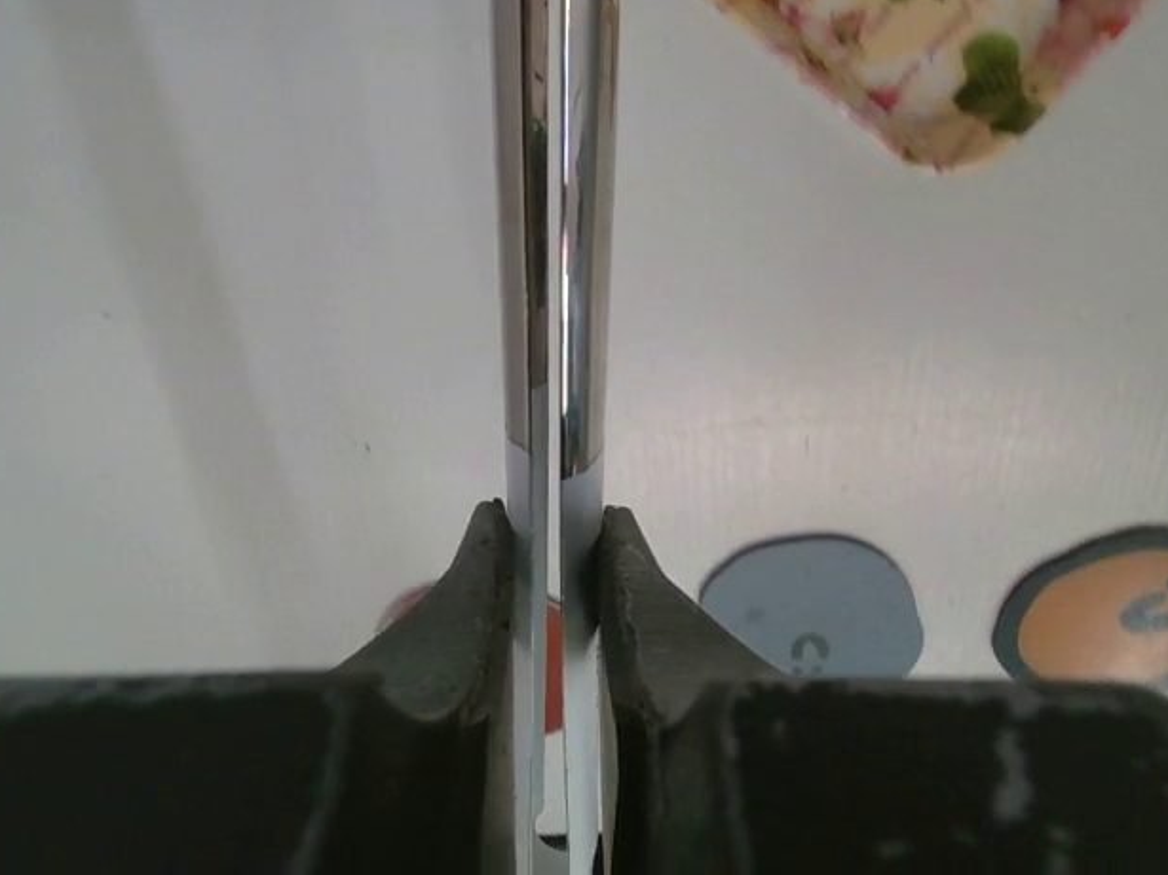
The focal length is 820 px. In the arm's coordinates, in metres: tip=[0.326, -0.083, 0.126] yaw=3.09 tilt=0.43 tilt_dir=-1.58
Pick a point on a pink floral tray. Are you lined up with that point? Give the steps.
Pink floral tray: at (944, 48)
Spot straight below the gripper: (574, 315)
Offset right in the picture ≈ 0.099 m
Offset up in the picture ≈ 0.076 m
Picture right, in the arm's axes = (cos(yaw), sin(yaw)) = (cos(3.09), sin(3.09)) = (-0.999, 0.052)
Picture up, in the arm's axes = (-sin(yaw), cos(yaw)) = (-0.052, -0.999)
Move = offset right × picture right + offset up × picture up = 0.099 × (-0.999, 0.052) + 0.076 × (-0.052, -0.999) = (-0.103, -0.071) m
Goal = tip + move = (0.326, -0.083) + (-0.103, -0.071) = (0.223, -0.154) m
Length of the move = √((-0.103)² + (-0.071)²) = 0.125 m
Lined up (within 0.02 m)? 0.125 ≥ 0.02, so no
